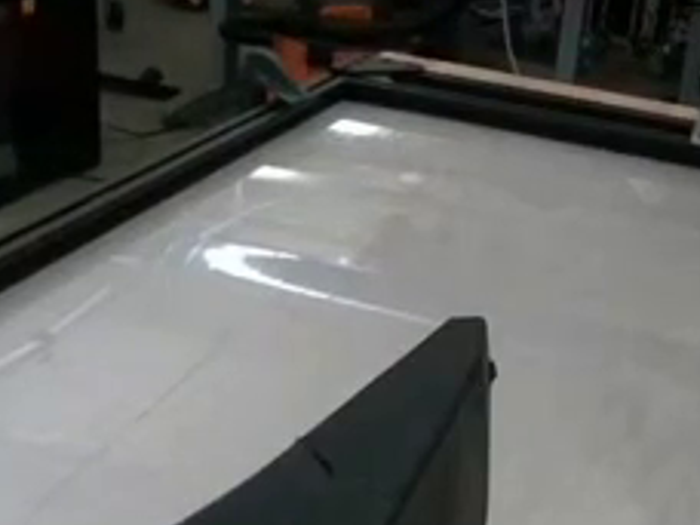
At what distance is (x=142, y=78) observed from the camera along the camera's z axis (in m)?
3.072

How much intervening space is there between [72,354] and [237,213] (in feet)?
0.502

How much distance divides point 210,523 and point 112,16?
11.982ft

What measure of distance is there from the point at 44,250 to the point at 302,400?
0.544 feet

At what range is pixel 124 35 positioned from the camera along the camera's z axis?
350.4cm

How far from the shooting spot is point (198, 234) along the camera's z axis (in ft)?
1.829

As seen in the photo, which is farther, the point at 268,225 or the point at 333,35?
the point at 333,35

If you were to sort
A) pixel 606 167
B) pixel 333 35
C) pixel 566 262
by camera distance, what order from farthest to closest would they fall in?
pixel 333 35 → pixel 606 167 → pixel 566 262

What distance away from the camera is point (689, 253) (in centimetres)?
55.8

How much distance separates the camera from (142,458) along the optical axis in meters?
0.393

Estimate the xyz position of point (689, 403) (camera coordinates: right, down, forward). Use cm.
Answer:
(15.1, 6.4, 42.9)

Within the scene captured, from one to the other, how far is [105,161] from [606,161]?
208.3 centimetres

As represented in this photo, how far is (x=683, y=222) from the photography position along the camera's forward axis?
0.594 m

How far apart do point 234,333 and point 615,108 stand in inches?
15.23

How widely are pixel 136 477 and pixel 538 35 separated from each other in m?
2.689

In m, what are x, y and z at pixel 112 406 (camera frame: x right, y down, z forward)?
(-0.090, 0.056, 0.421)

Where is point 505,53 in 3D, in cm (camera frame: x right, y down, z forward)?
(44.5, -60.0, 280.9)

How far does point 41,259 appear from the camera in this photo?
0.514 metres

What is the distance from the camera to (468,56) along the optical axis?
2769 millimetres

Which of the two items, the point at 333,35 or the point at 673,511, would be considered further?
the point at 333,35

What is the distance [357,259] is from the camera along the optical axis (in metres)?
0.539

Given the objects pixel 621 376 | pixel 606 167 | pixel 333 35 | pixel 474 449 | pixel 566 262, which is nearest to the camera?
pixel 474 449

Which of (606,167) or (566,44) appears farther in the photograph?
(566,44)
